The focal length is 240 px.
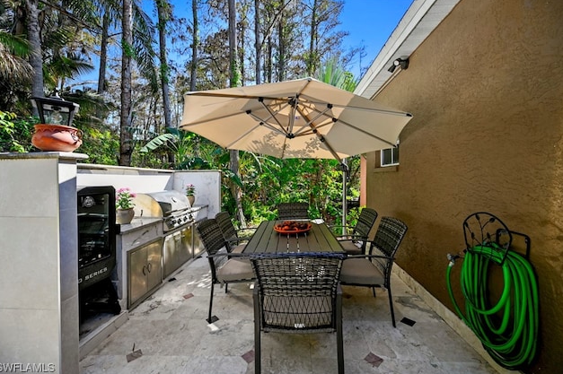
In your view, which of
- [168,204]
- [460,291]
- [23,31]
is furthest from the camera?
[23,31]

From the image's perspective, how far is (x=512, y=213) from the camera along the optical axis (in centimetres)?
190

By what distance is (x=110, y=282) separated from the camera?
2.58 meters

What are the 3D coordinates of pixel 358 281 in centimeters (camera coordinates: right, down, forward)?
(80, 98, 248)

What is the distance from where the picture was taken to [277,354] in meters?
2.13

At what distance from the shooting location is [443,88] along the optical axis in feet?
9.30

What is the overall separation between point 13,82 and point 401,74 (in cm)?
1199

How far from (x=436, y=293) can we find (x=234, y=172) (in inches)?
194

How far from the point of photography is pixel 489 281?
82.9 inches

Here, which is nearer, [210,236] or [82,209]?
[82,209]

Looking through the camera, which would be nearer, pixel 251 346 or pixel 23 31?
pixel 251 346

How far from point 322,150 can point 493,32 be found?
2.48 meters

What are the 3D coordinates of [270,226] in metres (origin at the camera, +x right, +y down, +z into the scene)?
(-0.16, 0.59, 3.55)

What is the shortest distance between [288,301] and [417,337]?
1449 mm

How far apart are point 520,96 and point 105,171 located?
4706mm

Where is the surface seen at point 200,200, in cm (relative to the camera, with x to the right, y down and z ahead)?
(-178, 29, 526)

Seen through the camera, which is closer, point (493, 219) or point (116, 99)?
point (493, 219)

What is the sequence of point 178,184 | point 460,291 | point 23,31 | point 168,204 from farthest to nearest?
point 23,31, point 178,184, point 168,204, point 460,291

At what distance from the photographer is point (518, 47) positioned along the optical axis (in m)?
1.86

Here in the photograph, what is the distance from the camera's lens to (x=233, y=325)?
2.56 meters

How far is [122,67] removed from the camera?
6.52 metres

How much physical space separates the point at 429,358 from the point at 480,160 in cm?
184

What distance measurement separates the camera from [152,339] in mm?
2346
